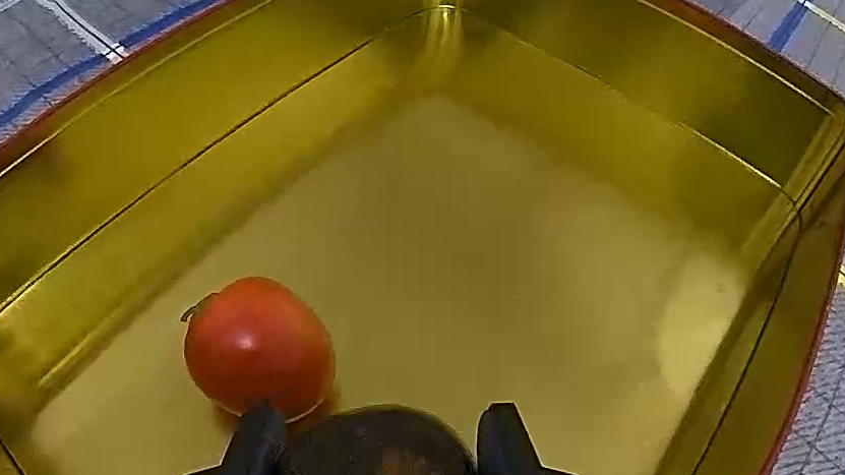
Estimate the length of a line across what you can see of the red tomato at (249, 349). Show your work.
Actual span ≈ 3.3 cm
Edges: (184, 349), (333, 349)
Apparent span = 333 − 184 = 149 px
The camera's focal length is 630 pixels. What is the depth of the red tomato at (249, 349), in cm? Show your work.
Depth = focal length × actual span / apparent span = 630 × 3.3 / 149 = 14.0 cm
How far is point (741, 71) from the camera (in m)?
0.178
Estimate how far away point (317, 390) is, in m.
0.136
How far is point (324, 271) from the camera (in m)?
0.174
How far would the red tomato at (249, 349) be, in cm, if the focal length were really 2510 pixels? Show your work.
Depth = focal length × actual span / apparent span = 2510 × 3.3 / 149 = 55.6 cm
